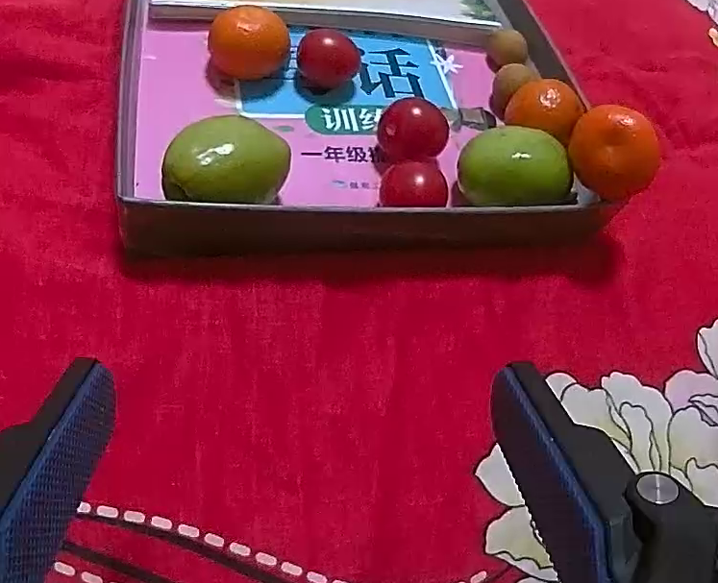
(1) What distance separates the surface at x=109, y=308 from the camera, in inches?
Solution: 7.9
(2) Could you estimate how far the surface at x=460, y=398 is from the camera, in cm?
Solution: 22.7
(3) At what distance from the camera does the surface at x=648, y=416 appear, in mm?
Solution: 241
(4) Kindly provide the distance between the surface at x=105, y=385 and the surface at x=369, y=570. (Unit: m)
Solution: 0.124
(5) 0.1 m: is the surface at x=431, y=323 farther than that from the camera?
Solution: yes
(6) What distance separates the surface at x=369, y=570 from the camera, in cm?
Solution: 19.0
